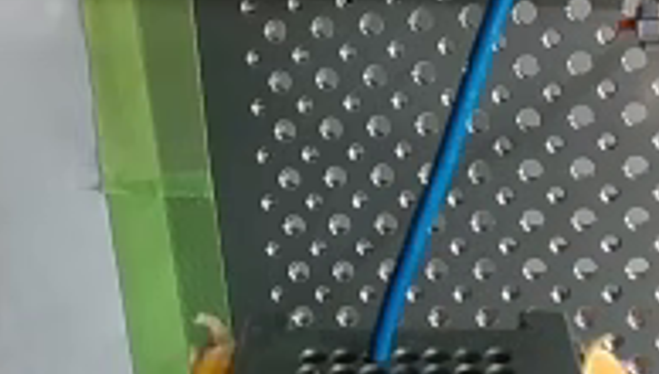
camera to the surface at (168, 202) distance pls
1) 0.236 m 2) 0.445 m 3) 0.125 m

2) 0.445 m

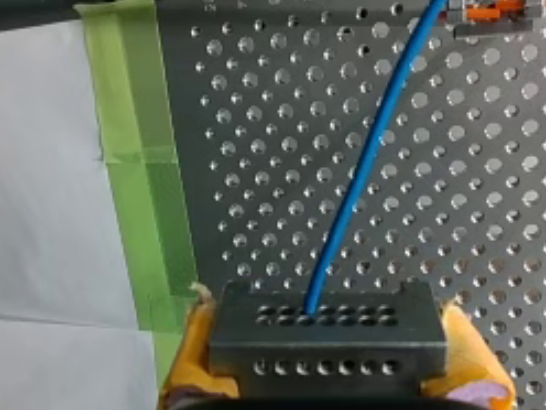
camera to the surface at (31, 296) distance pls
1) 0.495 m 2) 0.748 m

1) 0.495 m

